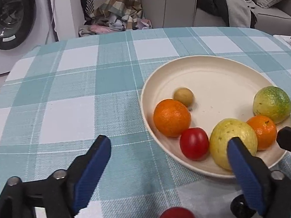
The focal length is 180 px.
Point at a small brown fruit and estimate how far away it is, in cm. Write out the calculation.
Location: (183, 96)
Opposite edges: (175, 90), (193, 101)
Apparent span = √((193 − 175)² + (101 − 90)²) = 21 px
True span ≈ 2.6 cm
Distance from the camera = focal length × true span / apparent span = 180 × 2.6 / 21 = 22.3 cm
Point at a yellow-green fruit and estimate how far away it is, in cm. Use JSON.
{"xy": [225, 131], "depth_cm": 15.0}
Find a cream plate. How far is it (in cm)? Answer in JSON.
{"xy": [220, 73], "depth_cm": 27.7}
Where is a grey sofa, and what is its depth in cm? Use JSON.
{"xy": [267, 18], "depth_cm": 105.8}
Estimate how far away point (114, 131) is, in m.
0.196
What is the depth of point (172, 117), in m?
0.171
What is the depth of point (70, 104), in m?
0.219
